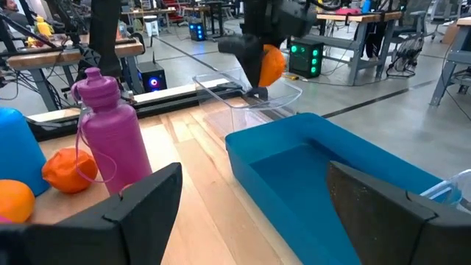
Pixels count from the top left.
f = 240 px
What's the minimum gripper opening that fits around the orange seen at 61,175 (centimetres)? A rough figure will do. I'd put it at 7 centimeters.
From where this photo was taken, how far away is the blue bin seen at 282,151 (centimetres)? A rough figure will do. About 46 centimeters from the camera.
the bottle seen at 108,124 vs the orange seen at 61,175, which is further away It's the orange.
